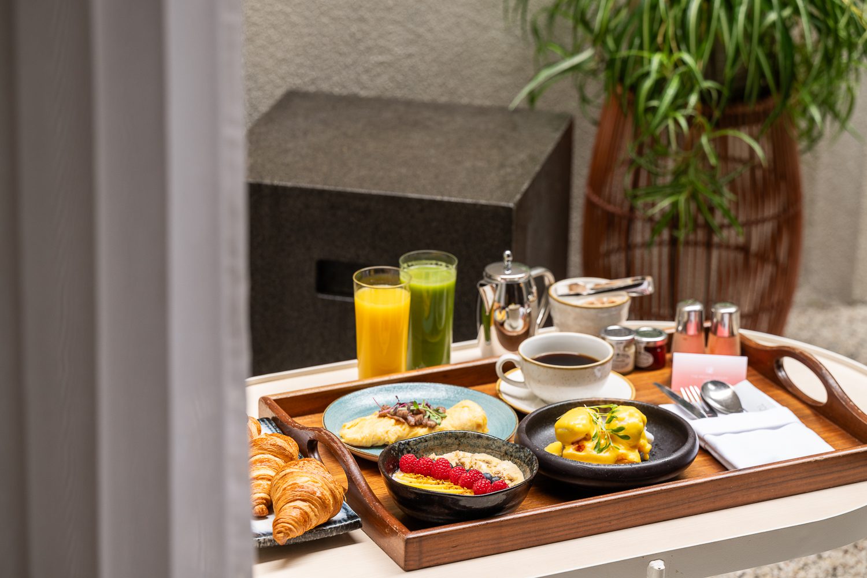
Please, the length of the black bowl near (613, 475)? In centimetres, please.
Answer: Looks like 18 cm.
how long is the omelette
In centimetres, please.
Answer: Maybe 15 cm.
Tell me how wide the dark grey concrete block is. In centimetres, please.
Answer: About 44 cm across.
Please, the length of the teal ceramic plate near (416, 392)? In centimetres, please.
Answer: It measures roughly 20 cm.
Could you estimate how far the omelette is from the camera? In centimetres, please.
Answer: Its depth is about 157 cm.
